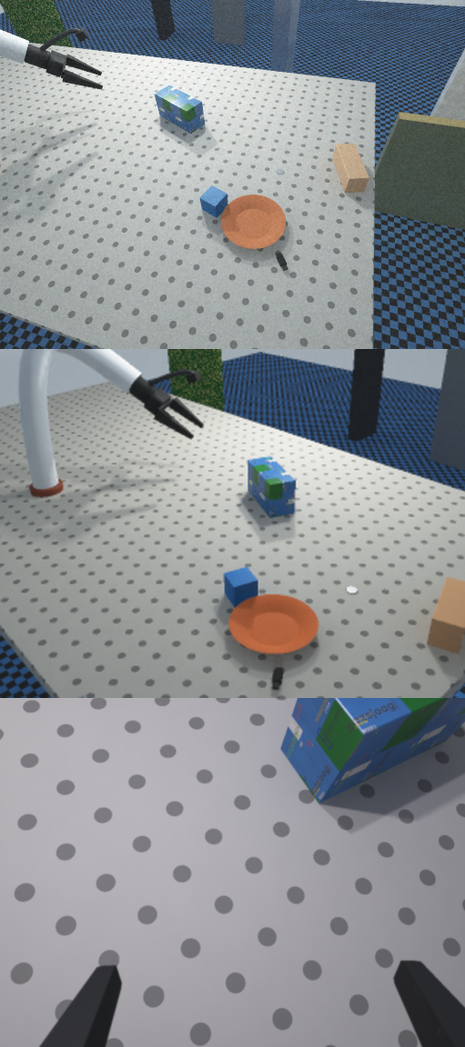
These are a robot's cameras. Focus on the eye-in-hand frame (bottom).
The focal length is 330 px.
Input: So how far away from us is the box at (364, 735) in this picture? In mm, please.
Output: Its depth is about 223 mm.
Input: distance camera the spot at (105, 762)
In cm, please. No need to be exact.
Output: 30 cm, roughly.
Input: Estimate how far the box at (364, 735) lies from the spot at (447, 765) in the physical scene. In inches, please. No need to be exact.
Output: Approximately 7 in.
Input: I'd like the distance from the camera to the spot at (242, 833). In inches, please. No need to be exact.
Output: The spot at (242, 833) sits about 11 in away.
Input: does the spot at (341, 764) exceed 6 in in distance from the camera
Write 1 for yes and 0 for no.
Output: 1
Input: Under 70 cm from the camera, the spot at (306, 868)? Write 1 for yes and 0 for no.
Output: 1
